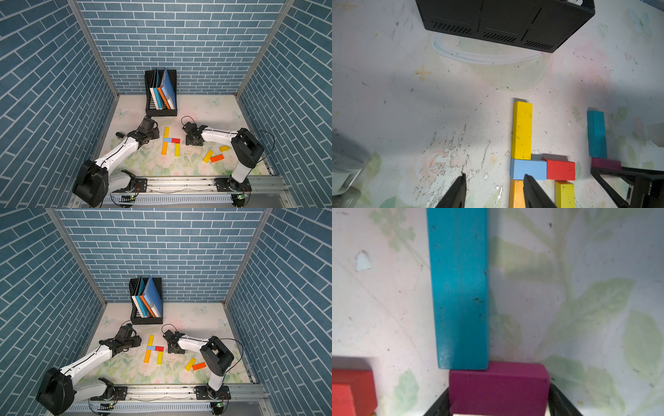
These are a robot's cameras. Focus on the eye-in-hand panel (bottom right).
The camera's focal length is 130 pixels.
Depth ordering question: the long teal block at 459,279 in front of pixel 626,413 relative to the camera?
Yes
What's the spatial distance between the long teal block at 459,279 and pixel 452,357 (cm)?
4.1 centimeters
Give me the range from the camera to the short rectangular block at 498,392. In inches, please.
3.0 inches
